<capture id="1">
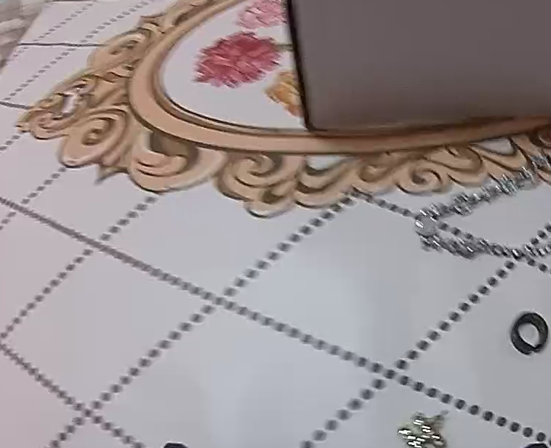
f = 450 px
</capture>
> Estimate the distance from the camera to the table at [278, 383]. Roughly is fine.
0.13 m.
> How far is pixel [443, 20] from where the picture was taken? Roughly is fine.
0.13 m.
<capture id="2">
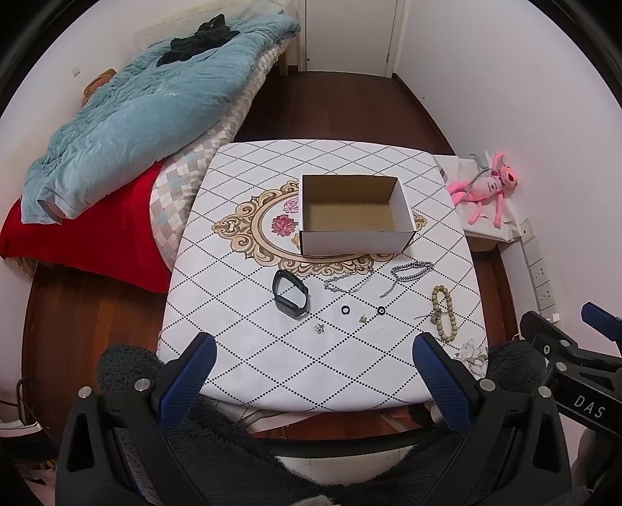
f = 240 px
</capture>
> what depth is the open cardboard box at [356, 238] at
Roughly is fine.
0.34 m.
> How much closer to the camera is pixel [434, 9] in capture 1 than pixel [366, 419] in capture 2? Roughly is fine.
0.50 m.
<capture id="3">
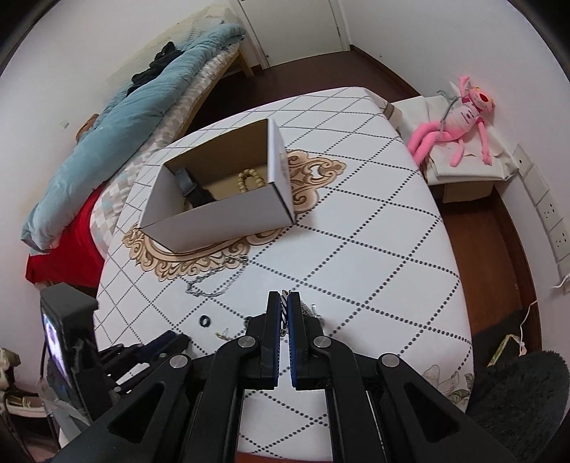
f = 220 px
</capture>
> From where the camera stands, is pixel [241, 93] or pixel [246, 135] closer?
Pixel [246, 135].
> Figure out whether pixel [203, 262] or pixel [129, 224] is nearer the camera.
Pixel [203, 262].
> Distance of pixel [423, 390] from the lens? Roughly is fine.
0.05 m.
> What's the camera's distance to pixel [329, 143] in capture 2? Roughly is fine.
0.52 m.
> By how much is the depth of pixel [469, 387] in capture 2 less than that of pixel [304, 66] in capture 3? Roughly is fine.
1.44 m.
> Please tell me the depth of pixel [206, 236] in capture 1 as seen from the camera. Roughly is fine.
0.16 m.
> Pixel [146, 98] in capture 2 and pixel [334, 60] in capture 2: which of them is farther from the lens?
Pixel [334, 60] in capture 2.
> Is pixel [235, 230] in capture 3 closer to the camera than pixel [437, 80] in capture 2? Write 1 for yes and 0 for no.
1
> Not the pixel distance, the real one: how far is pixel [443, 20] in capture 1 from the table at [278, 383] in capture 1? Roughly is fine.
0.13 m.
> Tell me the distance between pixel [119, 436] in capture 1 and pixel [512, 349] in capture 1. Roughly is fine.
0.13 m.
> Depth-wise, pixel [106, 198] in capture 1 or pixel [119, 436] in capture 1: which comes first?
Pixel [119, 436] in capture 1.
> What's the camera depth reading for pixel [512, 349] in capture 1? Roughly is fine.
0.12 m.
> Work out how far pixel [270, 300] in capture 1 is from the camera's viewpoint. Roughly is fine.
0.14 m.
